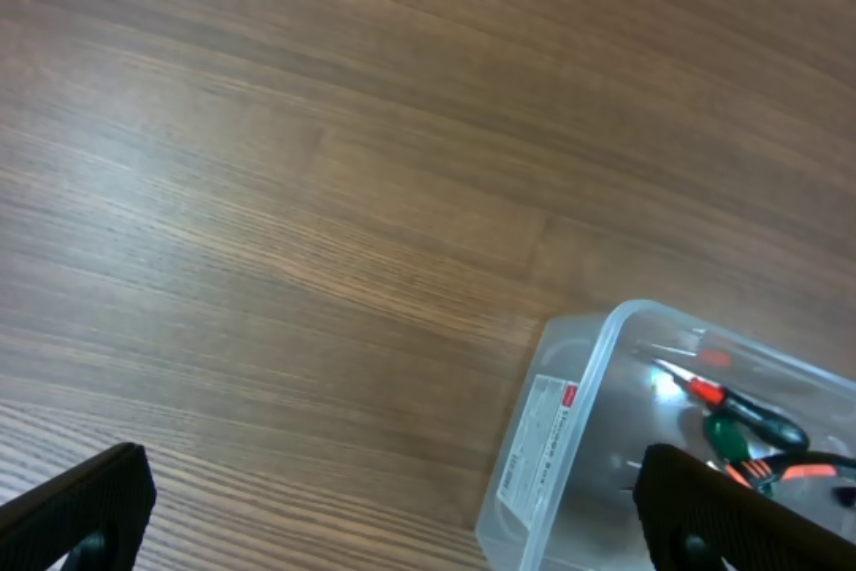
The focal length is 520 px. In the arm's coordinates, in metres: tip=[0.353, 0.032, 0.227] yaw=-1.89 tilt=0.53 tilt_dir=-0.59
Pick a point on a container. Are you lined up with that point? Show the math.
Container: pixel (565, 460)
Where the gripper would land: (337, 359)
Gap right in the image ≈ 0.106 m
Gap up in the image ≈ -0.042 m
Image right, in the arm's axes = (cos(yaw), sin(yaw)) = (cos(-1.89), sin(-1.89)) = (-0.314, -0.949)
Image up, in the arm's axes = (-sin(yaw), cos(yaw)) = (0.949, -0.314)
Move = gap right · image right + gap up · image up = 0.106 · (-0.314, -0.949) + (-0.042) · (0.949, -0.314) = (-0.073, -0.087) m
Target = tip + move = (0.353, 0.032) + (-0.073, -0.087) = (0.280, -0.055) m
Distance to move = √((-0.073)² + (-0.087)²) = 0.114 m
Lined up (within 0.02 m)? 0.114 ≥ 0.02, so no
